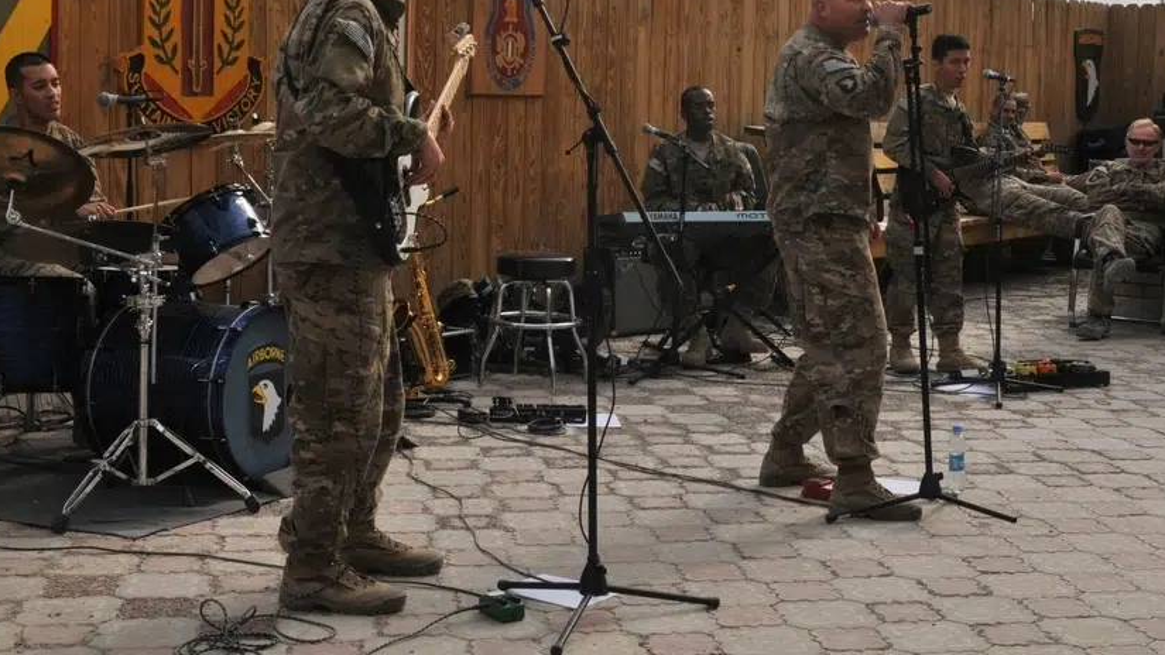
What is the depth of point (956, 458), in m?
6.848
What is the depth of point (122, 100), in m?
7.273
